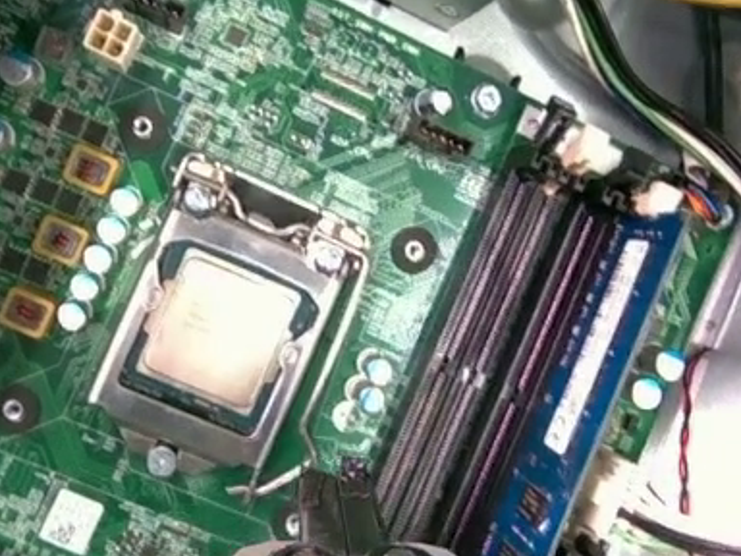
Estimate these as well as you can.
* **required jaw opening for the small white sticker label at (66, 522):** 1.3 centimeters
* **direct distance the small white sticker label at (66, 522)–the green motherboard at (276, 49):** 12.8 centimeters
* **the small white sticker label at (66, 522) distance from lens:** 18.5 centimeters
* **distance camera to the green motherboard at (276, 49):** 19.4 centimeters
